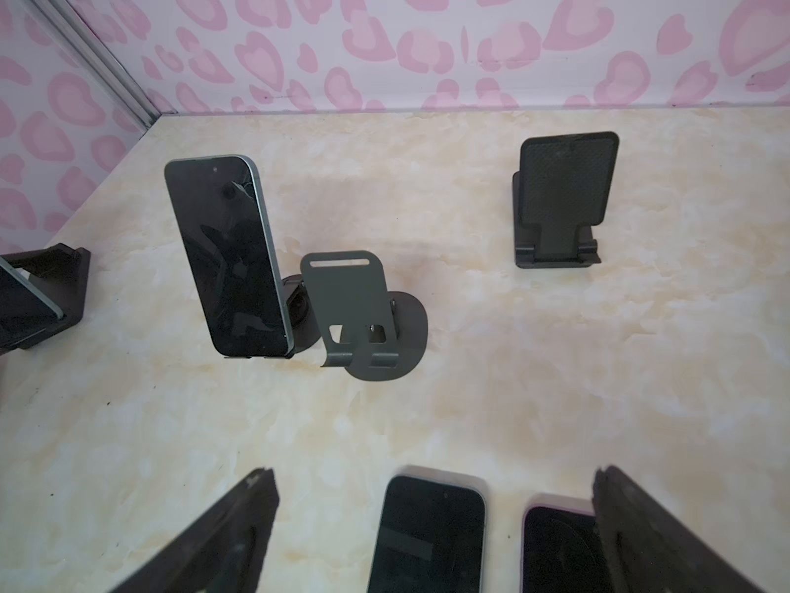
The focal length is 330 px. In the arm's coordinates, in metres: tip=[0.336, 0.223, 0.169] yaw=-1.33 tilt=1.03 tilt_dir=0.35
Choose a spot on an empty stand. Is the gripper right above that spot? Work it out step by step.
Empty stand: pixel (361, 313)
Where the gripper would land: (469, 504)
Gap right in the picture ≈ -0.063 m
Gap up in the picture ≈ 0.107 m
Picture right, in the arm's axes = (cos(yaw), sin(yaw)) = (cos(-1.33), sin(-1.33)) = (0.238, -0.971)
Picture up, in the arm's axes = (-sin(yaw), cos(yaw)) = (0.971, 0.238)
Move = gap right × picture right + gap up × picture up = -0.063 × (0.238, -0.971) + 0.107 × (0.971, 0.238) = (0.089, 0.087) m
Goal = tip + move = (0.336, 0.223) + (0.089, 0.087) = (0.425, 0.310) m
Distance to move = √(0.089² + 0.087²) = 0.124 m
Lined up (within 0.02 m)? 0.124 ≥ 0.02, so no
